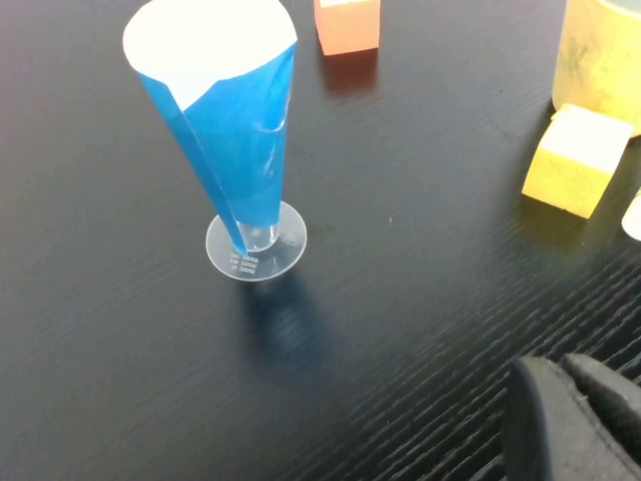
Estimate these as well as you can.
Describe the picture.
A clear-based cup wrapped in blue stands on a dark surface near an orange block, a yellow block and a yellow rounded object, with part of a gripper at the lower right.
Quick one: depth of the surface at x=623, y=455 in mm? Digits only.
79
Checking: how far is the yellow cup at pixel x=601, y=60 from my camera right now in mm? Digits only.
298
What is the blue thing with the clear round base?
It looks like a small clear plastic flute glass wrapped in blue paper or film.
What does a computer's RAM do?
It temporarily holds the data and programs that the computer is currently using.
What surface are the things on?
A dark, slightly shiny tabletop
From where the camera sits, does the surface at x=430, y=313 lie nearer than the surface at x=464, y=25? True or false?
true
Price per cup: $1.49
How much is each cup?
$1.49
